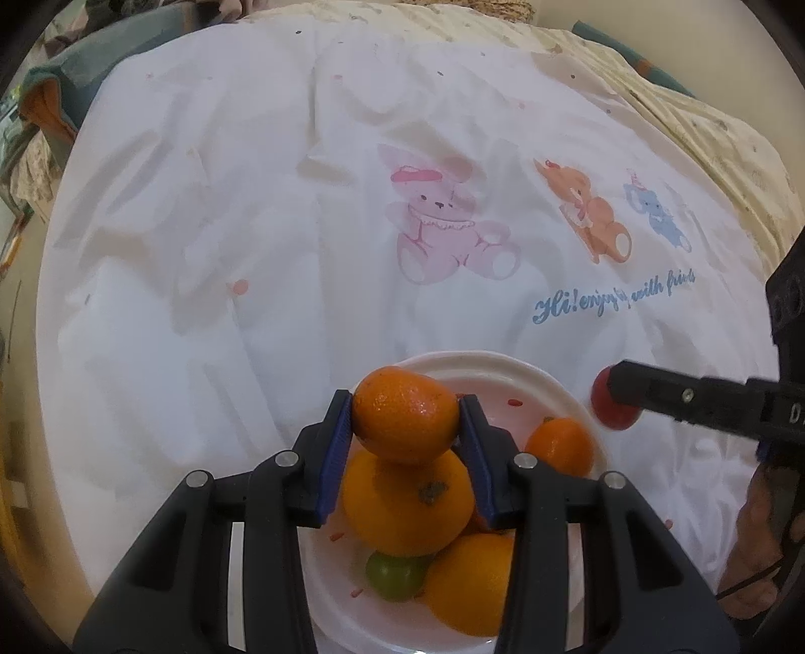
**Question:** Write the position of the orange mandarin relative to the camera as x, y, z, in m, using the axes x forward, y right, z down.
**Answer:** 0.100, 0.000, 0.029

